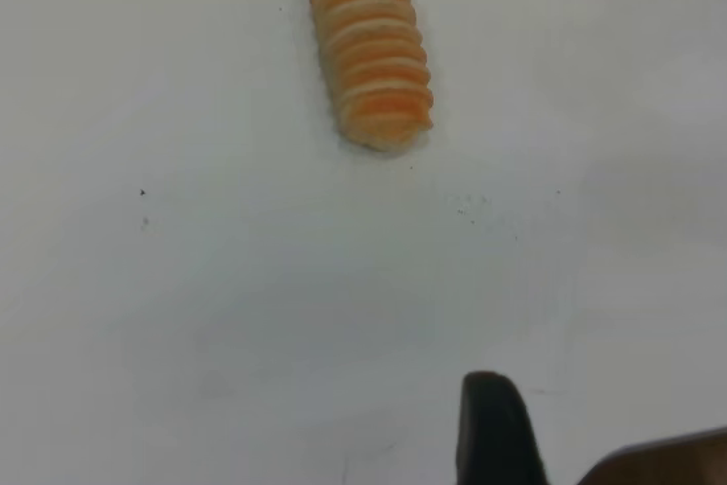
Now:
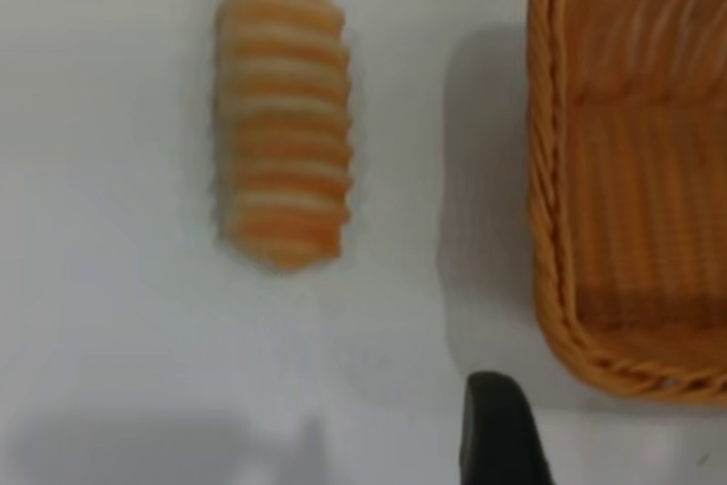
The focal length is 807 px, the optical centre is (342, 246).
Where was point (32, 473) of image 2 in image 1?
[236, 316]
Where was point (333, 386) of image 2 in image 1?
[448, 226]
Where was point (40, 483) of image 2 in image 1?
[243, 321]
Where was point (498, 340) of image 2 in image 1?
[578, 172]
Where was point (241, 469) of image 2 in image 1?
[388, 293]
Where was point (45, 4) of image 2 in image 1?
[191, 22]
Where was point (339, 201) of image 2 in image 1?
[422, 85]
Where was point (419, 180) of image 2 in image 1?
[486, 74]
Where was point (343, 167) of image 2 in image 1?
[420, 62]
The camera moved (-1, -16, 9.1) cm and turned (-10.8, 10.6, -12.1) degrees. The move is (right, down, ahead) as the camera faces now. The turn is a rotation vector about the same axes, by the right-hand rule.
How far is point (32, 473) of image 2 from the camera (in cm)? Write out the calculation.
In image 1: (236, 316)
Lens distortion: small
Without the rotation = (236, 316) rotated by (10.8, -10.6, 12.1) degrees = (82, 122)
Shift in y = 122 - 473 = -351 px
Pixels from centre = 122 - 246 = -124 px
Depth = (focal length * move down - pixels from centre * move ahead) / shift = (807 * (-16) - (-124) * 9.1) / (-351) = (-12912 - (-1128.4)) / (-351) = -11783.6 / (-351) = 33.6 cm
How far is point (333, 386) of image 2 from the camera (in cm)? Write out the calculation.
In image 1: (448, 226)
Lens distortion: small
Without the rotation = (448, 226) rotated by (10.8, -10.6, 12.1) degrees = (317, 80)
Shift in y = 80 - 386 = -306 px
Pixels from centre = 80 - 246 = -166 px
Depth = (focal length * move down - pixels from centre * move ahead) / shift = (807 * (-16) - (-166) * 9.1) / (-306) = (-12912 - (-1510.6)) / (-306) = -11401.4 / (-306) = 37.3 cm
